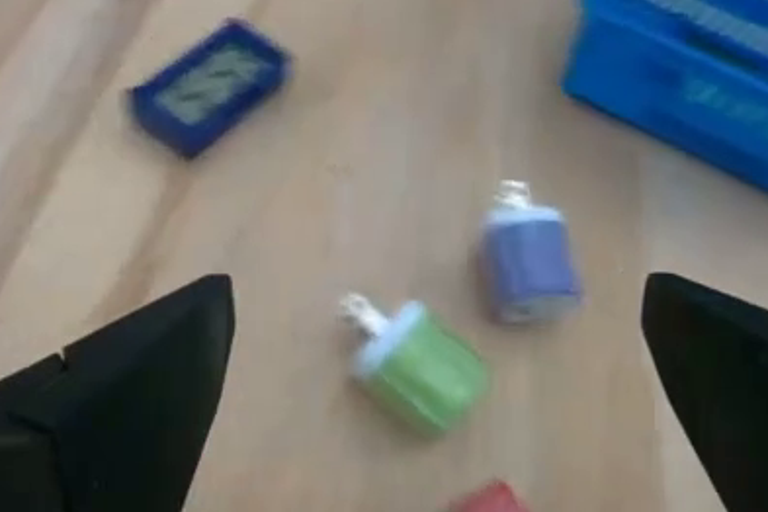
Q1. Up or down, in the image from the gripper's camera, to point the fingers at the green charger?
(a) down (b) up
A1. a

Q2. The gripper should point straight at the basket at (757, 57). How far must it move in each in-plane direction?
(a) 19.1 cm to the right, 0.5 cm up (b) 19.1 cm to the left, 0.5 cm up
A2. a

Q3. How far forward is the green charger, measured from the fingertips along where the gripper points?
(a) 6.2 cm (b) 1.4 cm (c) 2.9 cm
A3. a

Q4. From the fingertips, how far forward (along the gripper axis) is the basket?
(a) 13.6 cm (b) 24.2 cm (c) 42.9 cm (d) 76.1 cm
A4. b

